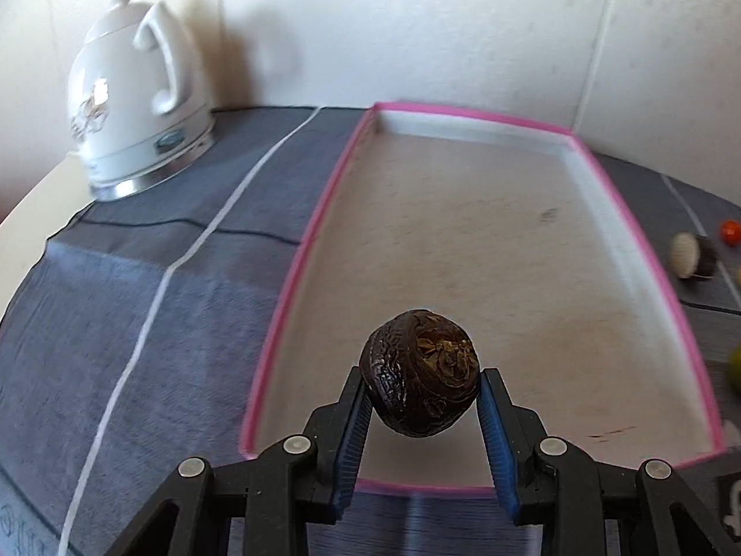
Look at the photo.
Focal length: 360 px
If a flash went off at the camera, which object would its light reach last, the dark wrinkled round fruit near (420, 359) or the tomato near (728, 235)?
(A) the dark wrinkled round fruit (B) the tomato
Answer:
(B)
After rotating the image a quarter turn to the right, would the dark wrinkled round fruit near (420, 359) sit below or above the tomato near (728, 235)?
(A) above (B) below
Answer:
(A)
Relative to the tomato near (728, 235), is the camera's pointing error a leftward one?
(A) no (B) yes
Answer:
(B)
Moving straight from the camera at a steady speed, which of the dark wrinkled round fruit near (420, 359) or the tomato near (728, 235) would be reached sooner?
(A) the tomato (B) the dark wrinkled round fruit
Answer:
(B)
